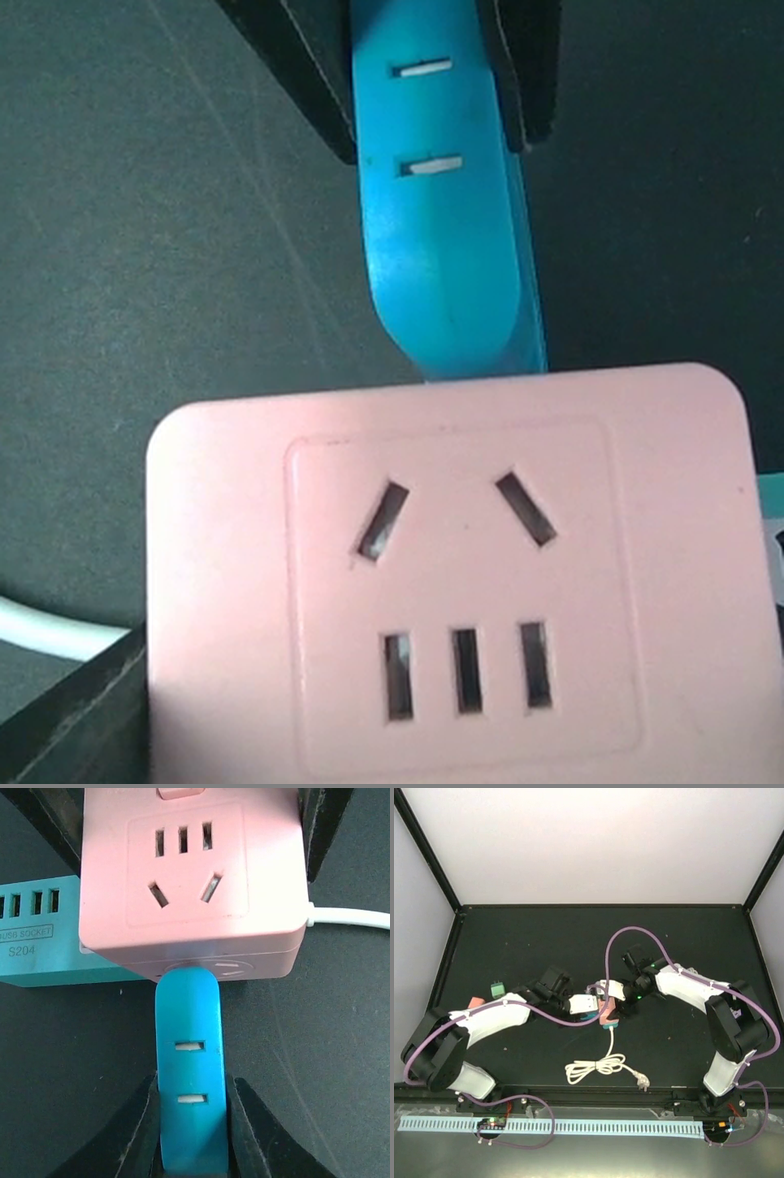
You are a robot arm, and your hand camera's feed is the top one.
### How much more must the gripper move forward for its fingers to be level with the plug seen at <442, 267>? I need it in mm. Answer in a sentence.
Depth-wise, along the approach, the plug seen at <442, 267> lies in front of the fingers by 12 millimeters.

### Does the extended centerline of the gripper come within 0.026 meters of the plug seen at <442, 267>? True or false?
False.

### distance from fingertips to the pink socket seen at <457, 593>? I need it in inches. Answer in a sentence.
Measured from the fingertips, the pink socket seen at <457, 593> is 0.9 inches away.

